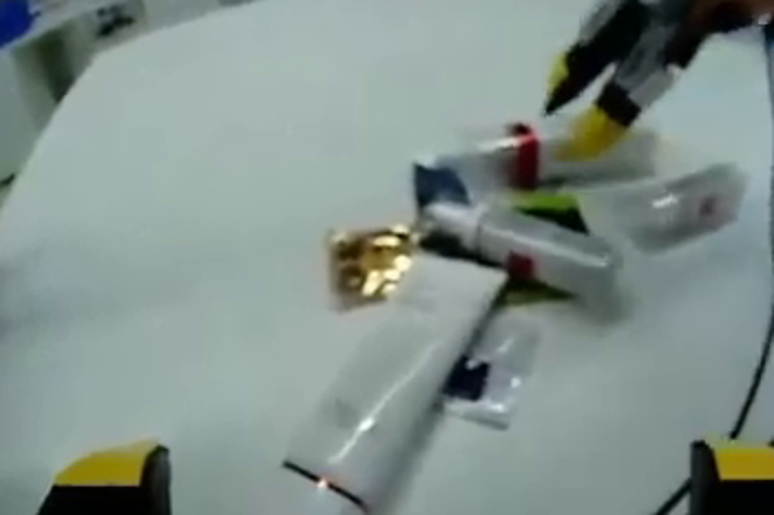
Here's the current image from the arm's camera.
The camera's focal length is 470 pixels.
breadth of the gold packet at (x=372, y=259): 5 cm.
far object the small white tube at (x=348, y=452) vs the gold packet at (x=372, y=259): The gold packet.
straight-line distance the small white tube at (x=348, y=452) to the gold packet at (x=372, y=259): 14 cm.
